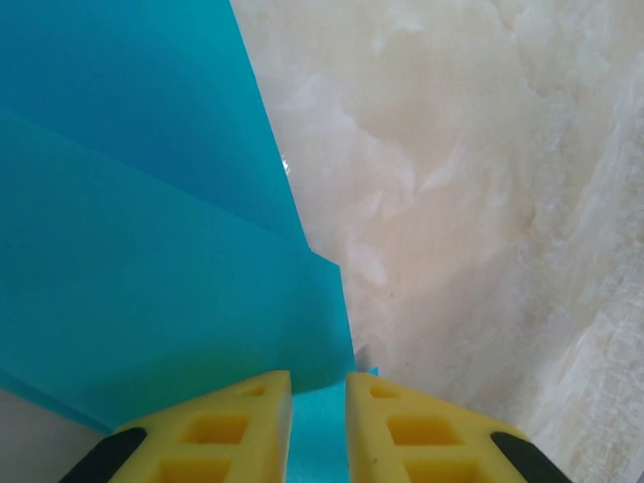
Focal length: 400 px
Point to any paper, then give the depth in m.

x=151, y=252, 0.069 metres

how far is it the surface at x=354, y=149 to the surface at x=208, y=215
Answer in m. Digits only.

0.038

